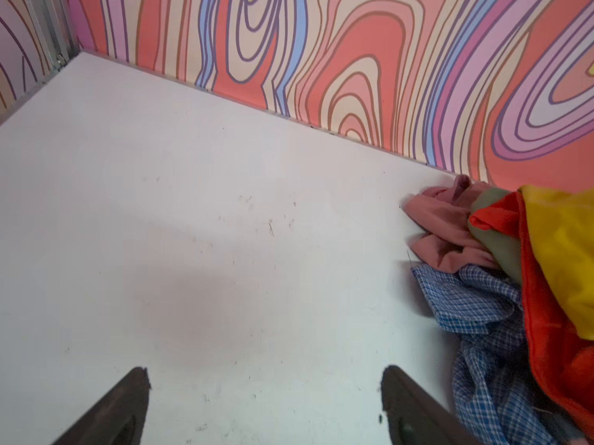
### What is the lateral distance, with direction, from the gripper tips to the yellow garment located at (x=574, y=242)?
26.7 cm right

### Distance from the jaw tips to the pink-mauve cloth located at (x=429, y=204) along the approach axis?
27.7 cm

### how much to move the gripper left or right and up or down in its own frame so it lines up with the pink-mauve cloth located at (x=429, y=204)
23.1 cm right, 4.2 cm down

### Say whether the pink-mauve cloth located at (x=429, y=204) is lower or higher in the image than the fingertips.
higher

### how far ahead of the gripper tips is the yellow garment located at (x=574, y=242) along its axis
13.3 cm

